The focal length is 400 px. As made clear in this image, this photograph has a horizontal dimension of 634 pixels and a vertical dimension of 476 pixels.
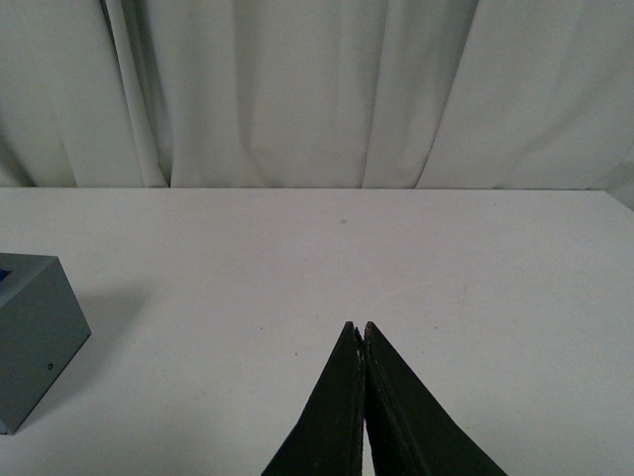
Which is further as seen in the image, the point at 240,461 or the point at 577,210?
the point at 577,210

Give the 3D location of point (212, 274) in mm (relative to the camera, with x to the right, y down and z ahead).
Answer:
(-106, 32, 400)

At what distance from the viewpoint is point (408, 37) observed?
418 millimetres

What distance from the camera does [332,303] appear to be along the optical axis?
36.3cm

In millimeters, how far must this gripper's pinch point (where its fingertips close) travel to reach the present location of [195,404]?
218

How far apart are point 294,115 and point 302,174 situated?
8.5cm

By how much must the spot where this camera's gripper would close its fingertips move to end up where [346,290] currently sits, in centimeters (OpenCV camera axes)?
(2.0, 2.3, 27.9)

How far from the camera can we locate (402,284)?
15.27 inches

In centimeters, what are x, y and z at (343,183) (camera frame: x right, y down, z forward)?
(3.6, -8.3, 55.6)

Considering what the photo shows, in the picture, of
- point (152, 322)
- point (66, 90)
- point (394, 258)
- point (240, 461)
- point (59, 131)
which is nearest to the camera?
point (240, 461)

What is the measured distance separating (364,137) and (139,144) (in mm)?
288

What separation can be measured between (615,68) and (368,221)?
320 millimetres

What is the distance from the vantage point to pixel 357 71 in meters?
0.449

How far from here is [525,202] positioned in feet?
1.734

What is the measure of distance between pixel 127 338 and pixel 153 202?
0.251 metres

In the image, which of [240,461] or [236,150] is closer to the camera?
[240,461]

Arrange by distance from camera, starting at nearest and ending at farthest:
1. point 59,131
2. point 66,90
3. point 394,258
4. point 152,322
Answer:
1. point 152,322
2. point 394,258
3. point 66,90
4. point 59,131

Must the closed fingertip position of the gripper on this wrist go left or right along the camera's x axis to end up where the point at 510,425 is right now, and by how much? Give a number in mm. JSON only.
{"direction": "right", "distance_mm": 122}

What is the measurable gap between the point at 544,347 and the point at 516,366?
0.036 m

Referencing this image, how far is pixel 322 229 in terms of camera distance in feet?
1.543

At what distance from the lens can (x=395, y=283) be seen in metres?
0.388

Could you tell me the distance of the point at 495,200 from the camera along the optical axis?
53.1 centimetres

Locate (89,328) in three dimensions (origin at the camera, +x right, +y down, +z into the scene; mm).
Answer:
(-195, 74, 336)

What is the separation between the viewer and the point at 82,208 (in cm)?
51.6

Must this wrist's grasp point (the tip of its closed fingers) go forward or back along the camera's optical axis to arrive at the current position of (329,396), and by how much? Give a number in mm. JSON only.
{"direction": "back", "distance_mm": 29}

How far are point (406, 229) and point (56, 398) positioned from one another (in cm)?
37.1

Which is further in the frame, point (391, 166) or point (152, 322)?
point (391, 166)
